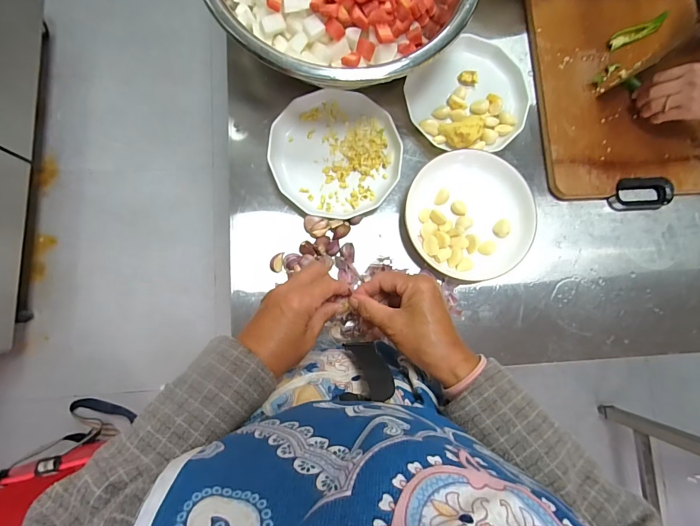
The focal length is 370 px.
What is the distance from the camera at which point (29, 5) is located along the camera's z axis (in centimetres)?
114.4

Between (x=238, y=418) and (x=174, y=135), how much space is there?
129.6 cm

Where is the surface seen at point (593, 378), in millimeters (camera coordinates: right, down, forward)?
(910, 431, 1387)

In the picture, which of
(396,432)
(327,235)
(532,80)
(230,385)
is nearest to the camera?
(396,432)

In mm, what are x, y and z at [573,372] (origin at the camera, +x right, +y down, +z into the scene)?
(826, 404, 1378)

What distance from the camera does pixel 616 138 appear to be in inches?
23.99

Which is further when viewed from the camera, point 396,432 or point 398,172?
point 398,172

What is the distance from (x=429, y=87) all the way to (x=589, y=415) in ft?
4.501

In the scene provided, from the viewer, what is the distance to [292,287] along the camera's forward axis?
0.369m

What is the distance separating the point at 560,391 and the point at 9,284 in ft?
6.011

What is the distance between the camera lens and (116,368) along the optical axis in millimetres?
1285

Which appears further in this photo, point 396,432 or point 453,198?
point 453,198

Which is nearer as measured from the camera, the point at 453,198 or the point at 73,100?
the point at 453,198

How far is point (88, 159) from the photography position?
1.294 meters

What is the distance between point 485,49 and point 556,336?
0.481 meters

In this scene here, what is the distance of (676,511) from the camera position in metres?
1.324

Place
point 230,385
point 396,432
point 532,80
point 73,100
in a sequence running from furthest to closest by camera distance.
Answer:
point 73,100 → point 532,80 → point 230,385 → point 396,432

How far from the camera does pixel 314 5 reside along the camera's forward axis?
1.736 ft

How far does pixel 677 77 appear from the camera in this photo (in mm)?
556

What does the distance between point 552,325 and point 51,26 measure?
5.756ft

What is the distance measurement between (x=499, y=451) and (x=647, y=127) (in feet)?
1.998

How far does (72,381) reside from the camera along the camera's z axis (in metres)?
1.236

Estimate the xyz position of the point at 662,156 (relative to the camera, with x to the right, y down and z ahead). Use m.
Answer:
(0.517, -0.176, 0.616)
